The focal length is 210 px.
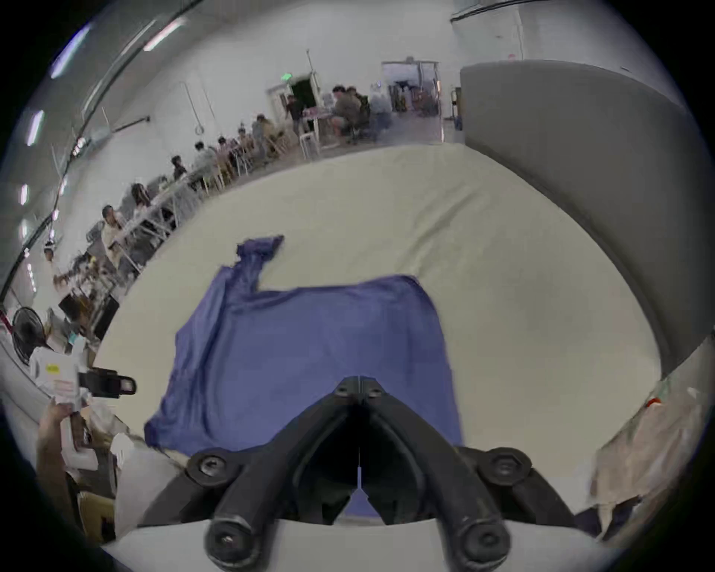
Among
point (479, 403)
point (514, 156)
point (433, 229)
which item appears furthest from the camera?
point (514, 156)

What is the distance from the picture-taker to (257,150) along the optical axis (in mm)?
3734

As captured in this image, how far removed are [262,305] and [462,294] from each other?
0.394 meters

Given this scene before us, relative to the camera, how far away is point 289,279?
0.458 metres

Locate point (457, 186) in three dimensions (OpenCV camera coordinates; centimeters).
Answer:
(34.1, -34.1, 61.7)

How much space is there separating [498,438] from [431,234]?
0.426 meters

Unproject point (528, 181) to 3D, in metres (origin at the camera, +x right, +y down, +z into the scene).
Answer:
(0.664, -0.406, 0.579)

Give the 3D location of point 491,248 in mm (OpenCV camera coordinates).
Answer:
(293, -83, 402)

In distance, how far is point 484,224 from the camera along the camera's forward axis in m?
0.459

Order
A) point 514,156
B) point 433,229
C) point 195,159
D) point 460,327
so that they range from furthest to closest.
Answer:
point 195,159
point 514,156
point 433,229
point 460,327

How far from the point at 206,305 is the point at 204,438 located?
1.085 feet

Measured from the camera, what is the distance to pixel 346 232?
53.7cm

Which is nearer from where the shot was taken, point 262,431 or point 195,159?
point 262,431

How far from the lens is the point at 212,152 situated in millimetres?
3351

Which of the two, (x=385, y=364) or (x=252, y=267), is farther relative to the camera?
(x=252, y=267)

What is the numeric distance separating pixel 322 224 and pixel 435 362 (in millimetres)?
474

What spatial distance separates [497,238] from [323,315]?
426 millimetres

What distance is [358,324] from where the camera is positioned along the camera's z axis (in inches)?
13.53

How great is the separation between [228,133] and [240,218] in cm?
731.9

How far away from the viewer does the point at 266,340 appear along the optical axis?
0.357 m

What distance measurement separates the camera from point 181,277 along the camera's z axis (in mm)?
599

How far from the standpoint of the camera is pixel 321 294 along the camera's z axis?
0.407 metres

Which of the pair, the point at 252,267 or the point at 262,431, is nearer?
the point at 262,431
